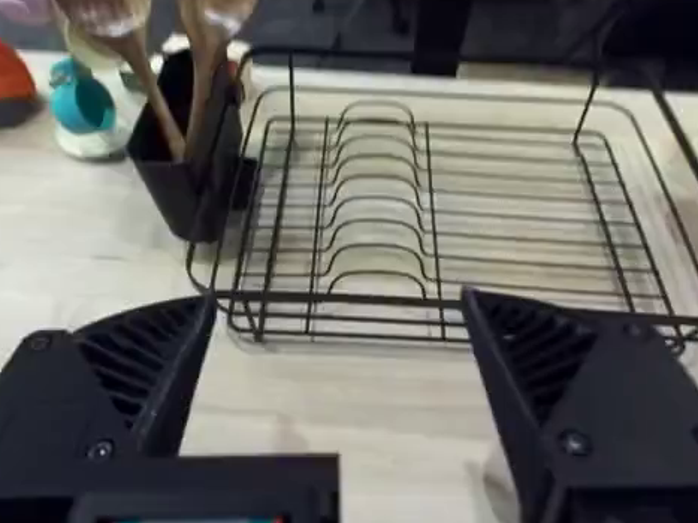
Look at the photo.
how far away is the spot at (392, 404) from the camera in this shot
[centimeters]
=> That's 42.6 centimeters.
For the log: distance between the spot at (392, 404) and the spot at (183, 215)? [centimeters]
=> Best guess: 22.3 centimeters.
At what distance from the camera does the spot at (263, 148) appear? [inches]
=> 22.9 inches, roughly.
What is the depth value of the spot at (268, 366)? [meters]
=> Estimated at 0.440 meters.
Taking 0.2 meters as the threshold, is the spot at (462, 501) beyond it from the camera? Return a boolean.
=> true
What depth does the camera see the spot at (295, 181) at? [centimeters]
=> Close to 56.5 centimeters.
